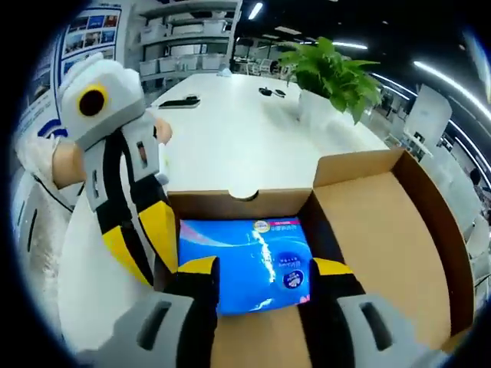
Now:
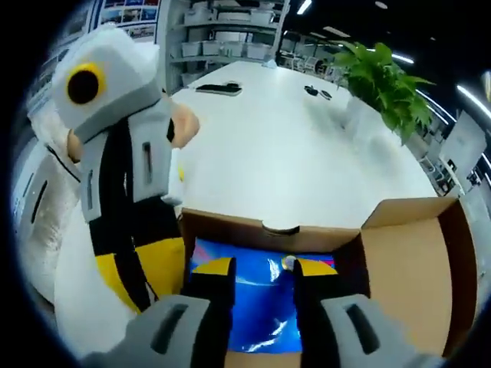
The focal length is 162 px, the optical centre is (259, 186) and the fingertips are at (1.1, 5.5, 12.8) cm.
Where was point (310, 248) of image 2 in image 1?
[274, 210]
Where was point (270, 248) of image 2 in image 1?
[242, 216]
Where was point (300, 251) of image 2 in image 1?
[269, 216]
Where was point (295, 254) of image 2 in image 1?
[265, 218]
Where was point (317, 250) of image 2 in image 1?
[283, 213]
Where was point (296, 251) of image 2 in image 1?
[265, 216]
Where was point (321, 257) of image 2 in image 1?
[288, 220]
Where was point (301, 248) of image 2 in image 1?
[267, 211]
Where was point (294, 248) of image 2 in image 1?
[262, 213]
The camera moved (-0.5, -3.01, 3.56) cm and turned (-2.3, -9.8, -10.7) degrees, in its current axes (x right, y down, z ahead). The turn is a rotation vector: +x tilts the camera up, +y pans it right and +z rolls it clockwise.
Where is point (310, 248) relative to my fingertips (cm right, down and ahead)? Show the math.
Match in image 1: (274, 210)
Lens distortion: too large to triangulate
Estimated depth ~ 13.5 cm
Right of the camera ~ 4.7 cm
Down from the camera ~ 5.6 cm
Offset = (right, down, depth) - fingertips = (4.7, 5.6, 13.5) - (1.1, 5.5, 12.8) = (3.6, 0.1, 0.7) cm
If I closed now, would that point be between the fingertips? maybe
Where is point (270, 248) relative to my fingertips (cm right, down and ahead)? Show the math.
Match in image 1: (242, 216)
Lens distortion: too large to triangulate
Estimated depth ~ 13.4 cm
Right of the camera ~ 1.0 cm
Down from the camera ~ 5.4 cm
Offset = (right, down, depth) - fingertips = (1.0, 5.4, 13.4) - (1.1, 5.5, 12.8) = (-0.1, -0.1, 0.6) cm
If I closed now, would that point be between the fingertips? maybe
